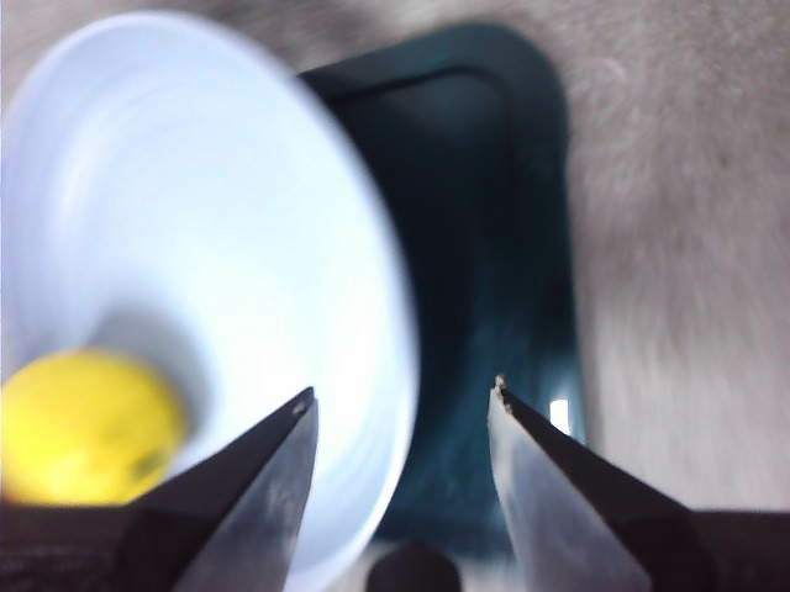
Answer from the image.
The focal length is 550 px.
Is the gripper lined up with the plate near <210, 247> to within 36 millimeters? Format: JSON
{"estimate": false}

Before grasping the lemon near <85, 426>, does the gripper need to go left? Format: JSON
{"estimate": true}

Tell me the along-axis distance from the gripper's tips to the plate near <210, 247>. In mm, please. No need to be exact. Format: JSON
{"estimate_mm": 96}

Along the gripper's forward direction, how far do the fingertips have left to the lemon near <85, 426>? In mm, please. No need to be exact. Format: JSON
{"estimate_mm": 60}

